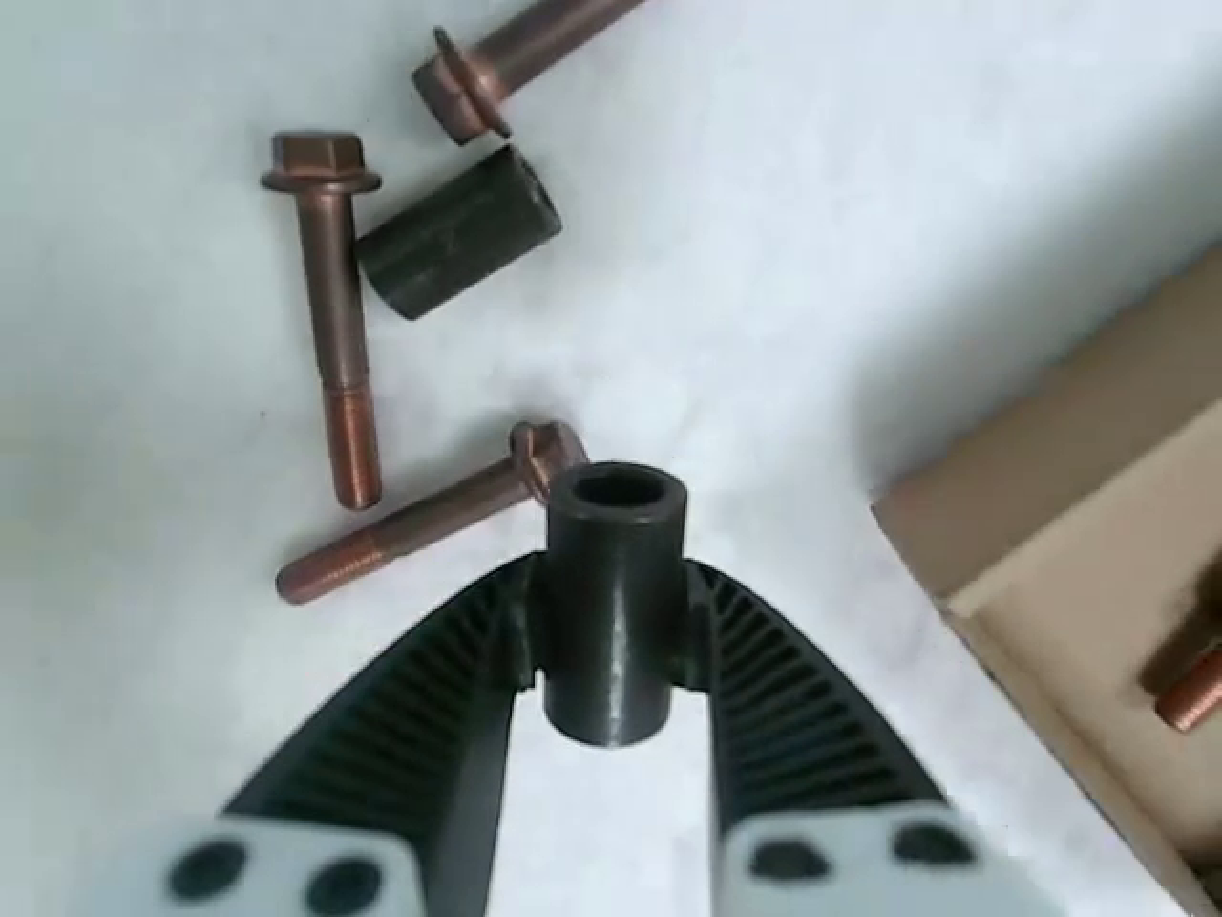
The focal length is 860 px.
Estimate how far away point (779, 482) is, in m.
0.178
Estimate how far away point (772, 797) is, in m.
0.084
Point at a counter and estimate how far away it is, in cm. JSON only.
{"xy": [860, 230], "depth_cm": 16.1}
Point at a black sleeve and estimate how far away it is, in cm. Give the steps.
Location: (615, 612)
Edge pixels: (626, 463), (626, 746)
Apparent span = 746 - 463 = 283 px
Real span ~ 4.1 cm
Distance from the camera = focal length * real span / apparent span = 860 * 4.1 / 283 = 12.5 cm
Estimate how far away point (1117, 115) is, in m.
0.155
